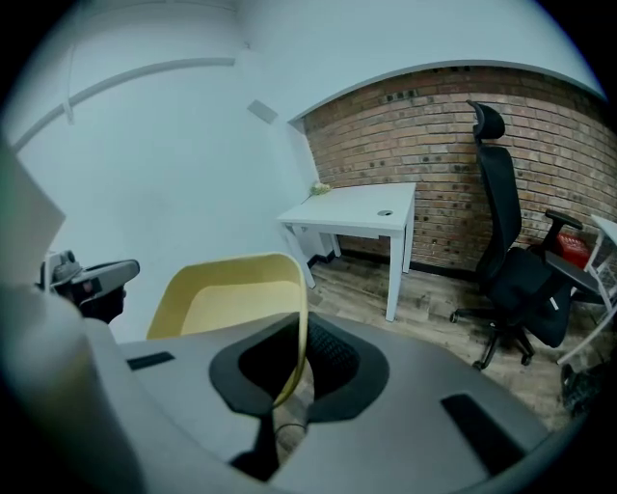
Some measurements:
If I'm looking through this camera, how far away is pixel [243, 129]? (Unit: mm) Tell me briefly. Roughly 890 millimeters.
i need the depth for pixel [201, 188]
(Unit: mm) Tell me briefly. Its depth is about 797 millimeters.
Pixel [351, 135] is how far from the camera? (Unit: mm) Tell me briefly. Roughly 890 millimeters.
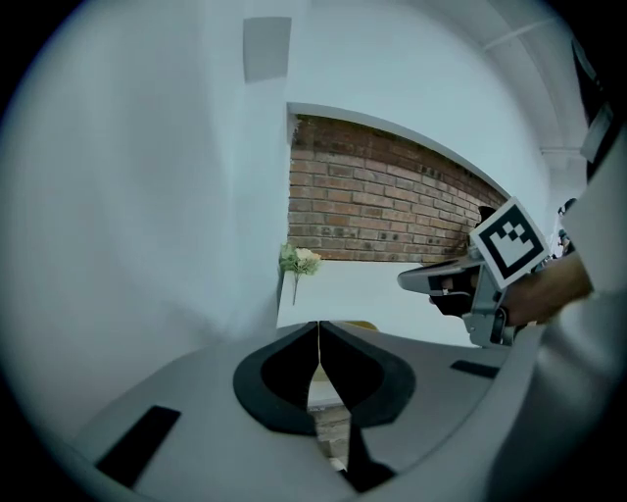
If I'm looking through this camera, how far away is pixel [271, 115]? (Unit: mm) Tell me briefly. Roughly 372 millimeters.
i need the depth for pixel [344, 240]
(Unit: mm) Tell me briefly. Its depth is about 744 millimeters.
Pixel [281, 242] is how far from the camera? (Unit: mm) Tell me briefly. Roughly 622 millimeters.
